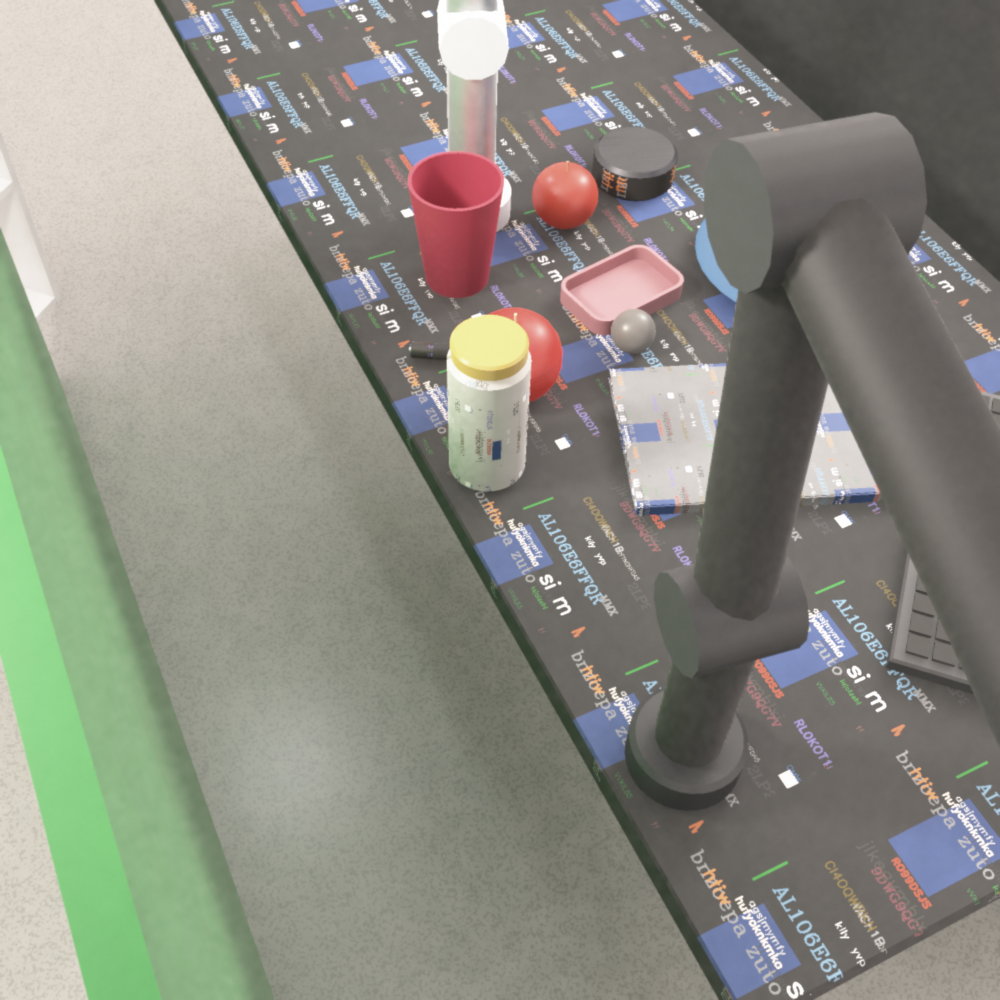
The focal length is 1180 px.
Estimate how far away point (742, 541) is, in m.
0.59
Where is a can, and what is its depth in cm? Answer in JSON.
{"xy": [634, 163], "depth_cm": 117.6}
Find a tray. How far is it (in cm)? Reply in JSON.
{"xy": [620, 287], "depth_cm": 110.9}
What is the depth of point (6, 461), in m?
0.49
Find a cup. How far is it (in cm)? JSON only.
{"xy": [456, 231], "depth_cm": 102.5}
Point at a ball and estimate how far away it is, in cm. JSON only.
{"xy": [633, 331], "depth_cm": 102.8}
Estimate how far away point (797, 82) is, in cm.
155.8
